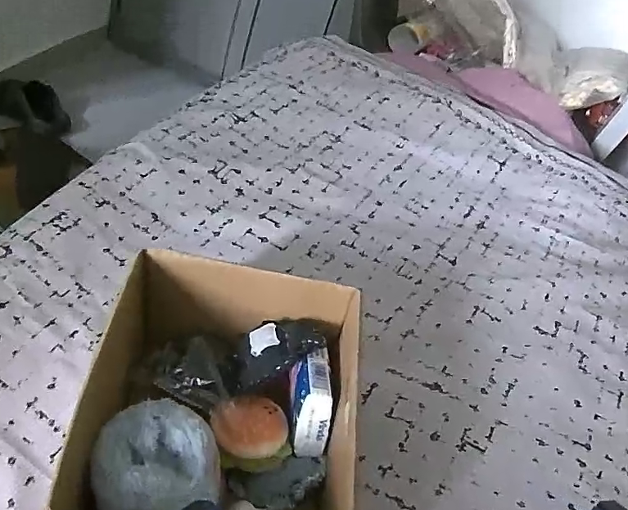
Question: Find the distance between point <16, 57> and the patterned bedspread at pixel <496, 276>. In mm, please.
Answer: ~1442 millimeters.

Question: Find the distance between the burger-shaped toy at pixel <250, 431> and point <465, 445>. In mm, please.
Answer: ~166 millimeters.

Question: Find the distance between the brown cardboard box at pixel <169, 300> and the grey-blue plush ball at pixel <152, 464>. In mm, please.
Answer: ~134 millimeters.

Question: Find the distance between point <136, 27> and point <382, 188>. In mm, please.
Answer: ~1366 millimeters.

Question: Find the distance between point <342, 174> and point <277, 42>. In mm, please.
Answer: ~1005 millimeters.

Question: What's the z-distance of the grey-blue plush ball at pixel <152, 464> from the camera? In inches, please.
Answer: ~12.2 inches.

